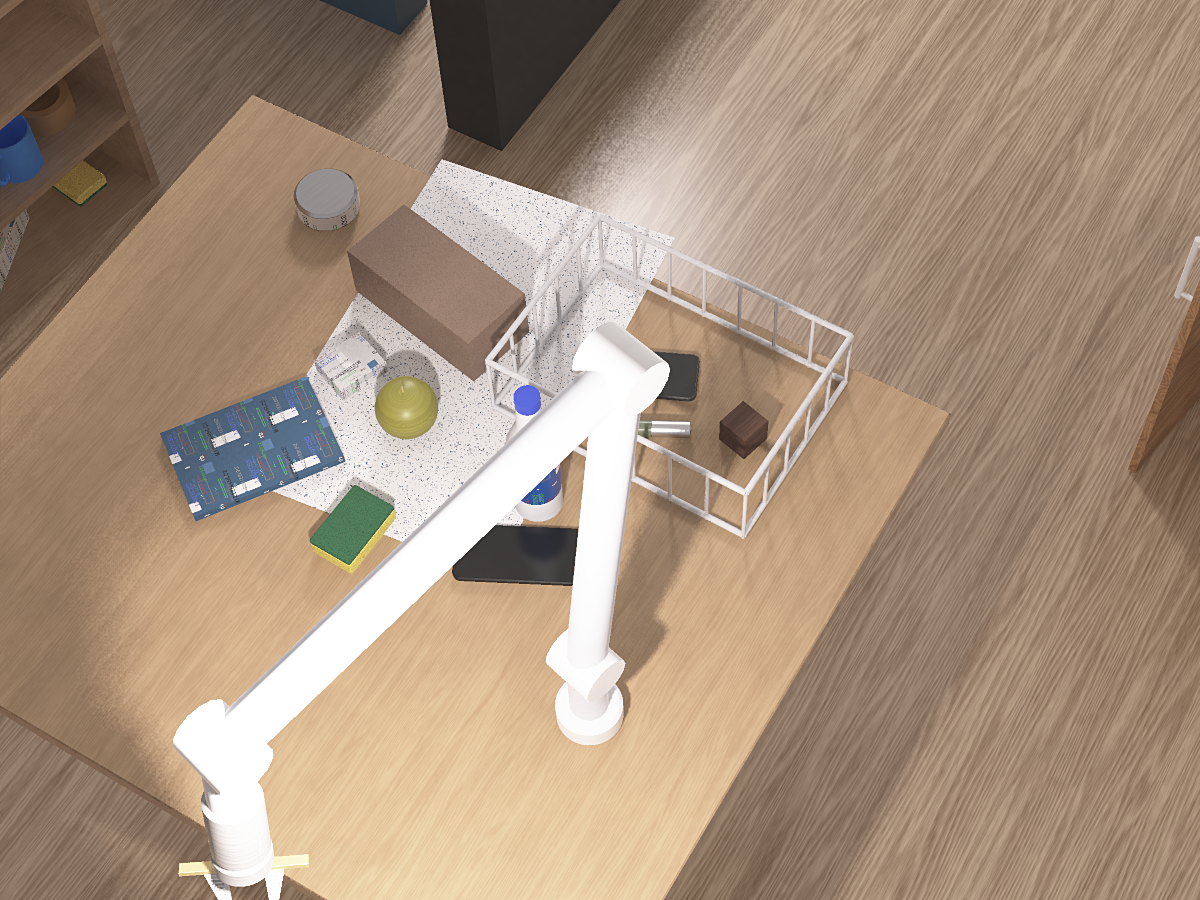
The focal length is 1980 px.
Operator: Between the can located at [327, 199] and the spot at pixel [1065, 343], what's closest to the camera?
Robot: The can located at [327, 199]
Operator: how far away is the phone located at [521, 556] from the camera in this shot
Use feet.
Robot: Around 7.7 feet
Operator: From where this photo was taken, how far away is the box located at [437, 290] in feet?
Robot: Around 8.1 feet
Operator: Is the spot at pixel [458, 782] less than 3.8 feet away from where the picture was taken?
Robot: No
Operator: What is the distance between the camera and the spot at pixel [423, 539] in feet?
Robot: Around 5.6 feet
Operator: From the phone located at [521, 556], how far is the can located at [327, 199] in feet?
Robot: Around 1.9 feet
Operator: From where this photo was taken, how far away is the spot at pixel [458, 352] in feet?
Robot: Around 8.1 feet
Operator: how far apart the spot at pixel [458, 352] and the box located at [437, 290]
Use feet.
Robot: Around 0.3 feet
